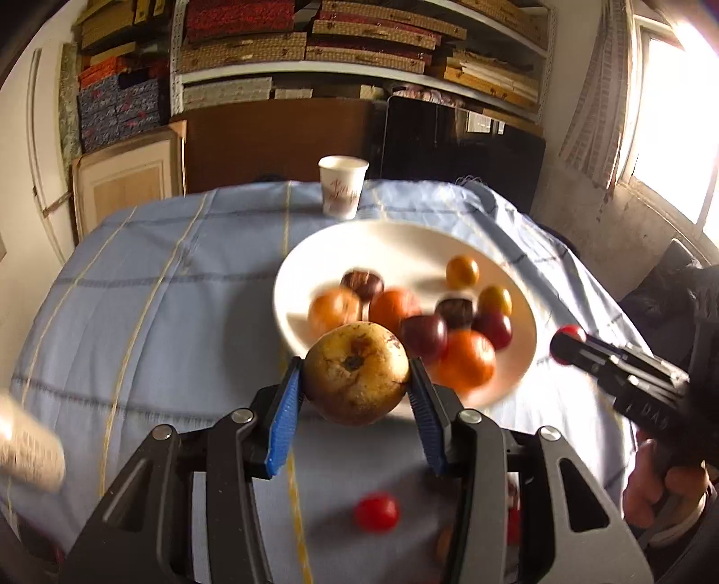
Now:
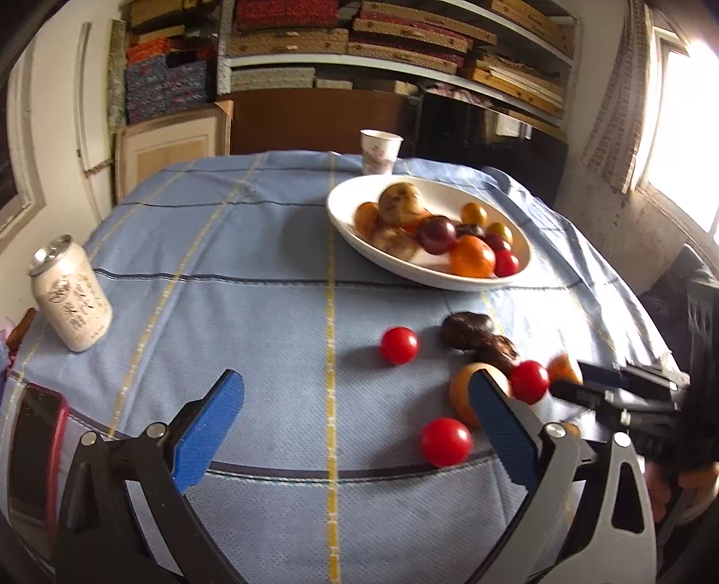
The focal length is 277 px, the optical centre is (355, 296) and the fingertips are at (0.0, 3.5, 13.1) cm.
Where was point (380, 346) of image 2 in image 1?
[355, 515]
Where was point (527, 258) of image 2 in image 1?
[533, 336]
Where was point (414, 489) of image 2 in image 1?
out of view
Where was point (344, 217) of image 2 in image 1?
[297, 306]
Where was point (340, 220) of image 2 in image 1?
[289, 316]
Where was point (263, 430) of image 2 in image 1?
out of view
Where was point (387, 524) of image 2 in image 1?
out of view
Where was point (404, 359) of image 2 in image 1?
[383, 529]
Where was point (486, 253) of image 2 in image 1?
[485, 356]
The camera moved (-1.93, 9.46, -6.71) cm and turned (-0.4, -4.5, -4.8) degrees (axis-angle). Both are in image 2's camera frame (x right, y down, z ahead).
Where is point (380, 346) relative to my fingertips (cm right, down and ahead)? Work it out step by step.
Same point in image 1: (355, 515)
Lens distortion: too large to triangulate
Estimated depth ≈ 19.2 cm
Right of the camera = (x - centre x) * depth / focal length = (380 - 355) * 19.2 / 277 = 1.7 cm
Down from the camera = (y - centre y) * depth / focal length = (346 - 296) * 19.2 / 277 = 3.5 cm
Offset = (right, down, depth) - fingertips = (1.7, 3.5, 19.2) - (0.0, 3.5, 13.1) = (1.7, 0.0, 6.1) cm
Between the fingers? no
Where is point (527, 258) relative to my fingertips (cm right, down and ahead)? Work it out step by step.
Same point in image 1: (533, 336)
Lens distortion: too large to triangulate
Estimated depth ≈ 27.7 cm
Right of the camera ≈ 20.2 cm
Down from the camera ≈ -4.5 cm
Offset = (right, down, depth) - fingertips = (20.2, -4.5, 27.7) - (0.0, 3.5, 13.1) = (20.2, -8.0, 14.6) cm
Between the fingers? no
